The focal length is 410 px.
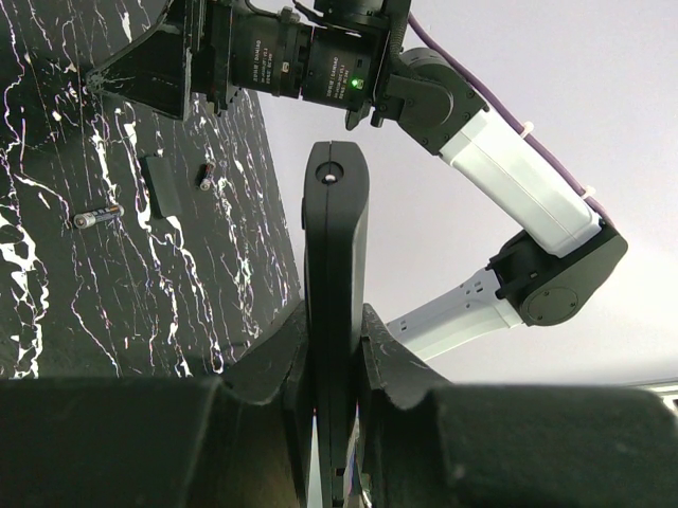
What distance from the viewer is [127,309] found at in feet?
1.032

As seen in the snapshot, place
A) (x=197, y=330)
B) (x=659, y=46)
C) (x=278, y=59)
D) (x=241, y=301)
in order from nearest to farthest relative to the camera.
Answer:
1. (x=278, y=59)
2. (x=197, y=330)
3. (x=241, y=301)
4. (x=659, y=46)

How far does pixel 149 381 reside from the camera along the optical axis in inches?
1.36

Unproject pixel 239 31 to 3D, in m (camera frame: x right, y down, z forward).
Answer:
(-0.074, -0.166, 0.299)

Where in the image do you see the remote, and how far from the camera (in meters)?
(335, 243), 0.079 meters

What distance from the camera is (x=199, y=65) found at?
0.304 meters

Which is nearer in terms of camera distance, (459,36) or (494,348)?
(459,36)

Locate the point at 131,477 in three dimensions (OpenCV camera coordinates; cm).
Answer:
(-1.5, 1.6, 3.0)

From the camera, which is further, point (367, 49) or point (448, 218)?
point (448, 218)

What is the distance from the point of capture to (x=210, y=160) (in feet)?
1.659

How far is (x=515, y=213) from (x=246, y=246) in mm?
350

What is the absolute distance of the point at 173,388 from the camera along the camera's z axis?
34 millimetres

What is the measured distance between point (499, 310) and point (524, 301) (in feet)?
0.115

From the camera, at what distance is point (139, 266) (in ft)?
1.108

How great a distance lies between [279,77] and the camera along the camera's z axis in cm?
31.5

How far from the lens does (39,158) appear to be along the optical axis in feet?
0.850

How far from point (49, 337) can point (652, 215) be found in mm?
928

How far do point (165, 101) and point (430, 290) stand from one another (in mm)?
654
